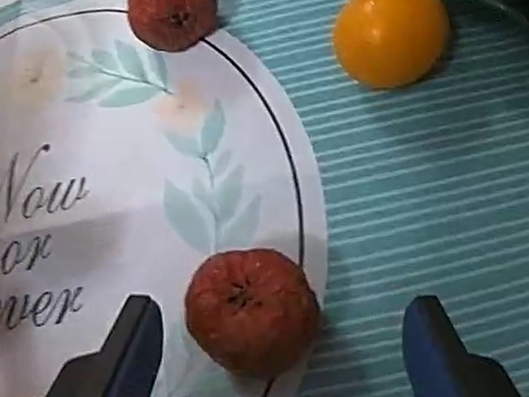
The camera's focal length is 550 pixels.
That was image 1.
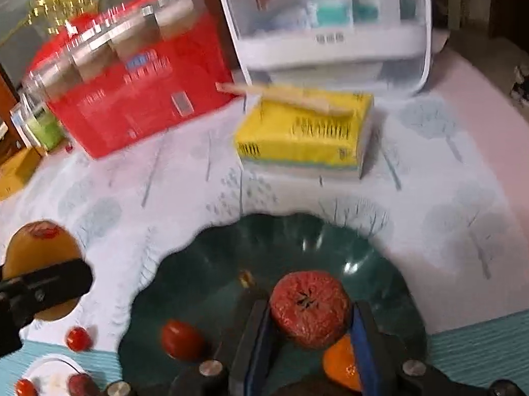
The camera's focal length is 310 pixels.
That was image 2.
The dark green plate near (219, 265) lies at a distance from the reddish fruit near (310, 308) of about 17.2 cm.
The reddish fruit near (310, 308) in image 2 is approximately 3.2 cm in width.
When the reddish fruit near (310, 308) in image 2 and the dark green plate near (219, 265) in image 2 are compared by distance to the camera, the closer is the reddish fruit.
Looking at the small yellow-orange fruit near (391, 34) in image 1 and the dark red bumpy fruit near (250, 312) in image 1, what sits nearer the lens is the dark red bumpy fruit.
